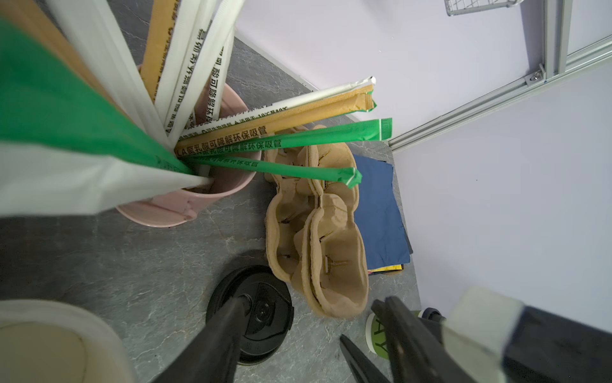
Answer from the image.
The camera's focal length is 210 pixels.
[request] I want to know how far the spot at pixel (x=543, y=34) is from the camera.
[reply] 0.410 meters
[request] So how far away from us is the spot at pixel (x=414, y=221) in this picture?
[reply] 0.677 meters
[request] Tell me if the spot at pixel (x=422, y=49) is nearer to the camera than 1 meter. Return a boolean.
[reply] true
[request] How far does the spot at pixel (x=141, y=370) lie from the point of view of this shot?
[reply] 0.178 meters
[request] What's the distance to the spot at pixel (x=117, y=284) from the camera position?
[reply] 0.182 meters
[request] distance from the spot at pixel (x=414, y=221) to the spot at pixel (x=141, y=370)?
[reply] 0.687 meters
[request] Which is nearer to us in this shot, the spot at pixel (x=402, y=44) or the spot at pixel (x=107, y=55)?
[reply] the spot at pixel (x=107, y=55)
